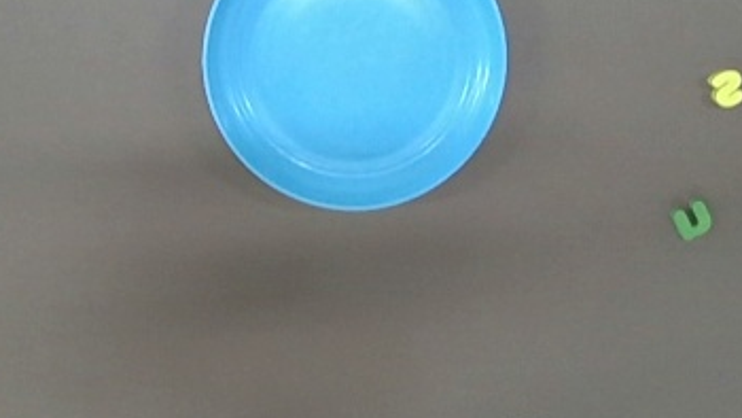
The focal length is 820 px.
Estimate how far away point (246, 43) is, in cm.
54.6
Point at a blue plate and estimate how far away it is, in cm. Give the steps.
Location: (357, 30)
Edge pixels: (204, 59), (505, 59)
Size in the image = 505 - 204 = 301 px
Real size ≈ 19.7 cm
Distance from the camera = focal length * real size / size in the image = 820 * 19.7 / 301 = 53.7 cm
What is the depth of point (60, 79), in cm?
56.1
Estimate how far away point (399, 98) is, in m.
0.559
